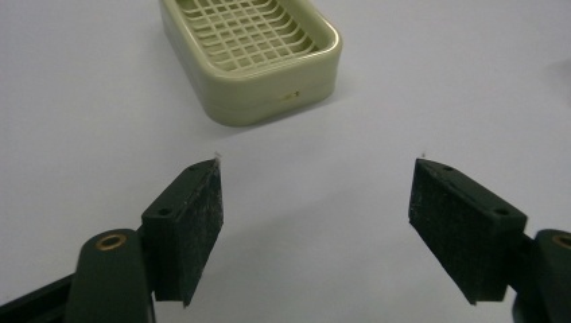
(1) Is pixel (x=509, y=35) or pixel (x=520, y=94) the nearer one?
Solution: pixel (x=520, y=94)
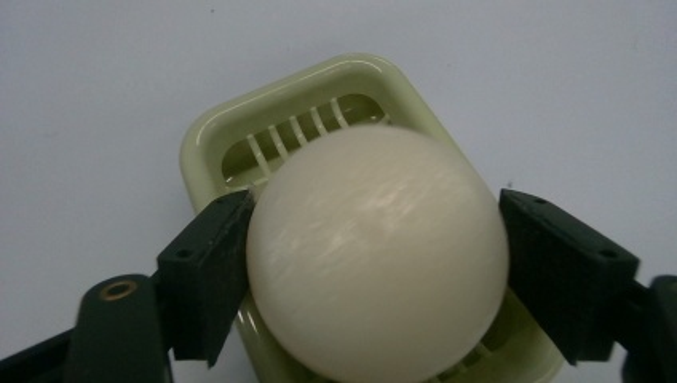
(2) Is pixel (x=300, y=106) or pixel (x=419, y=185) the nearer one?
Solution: pixel (x=419, y=185)
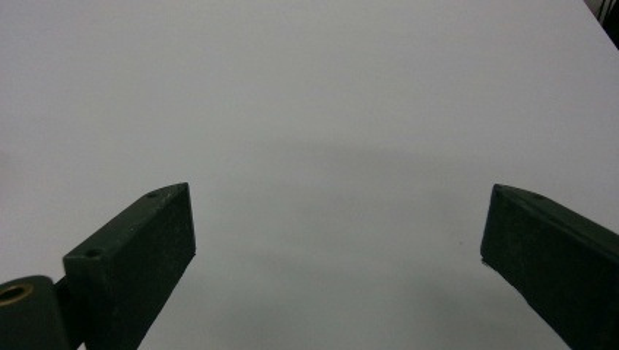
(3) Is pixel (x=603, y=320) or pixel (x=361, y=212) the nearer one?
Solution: pixel (x=603, y=320)
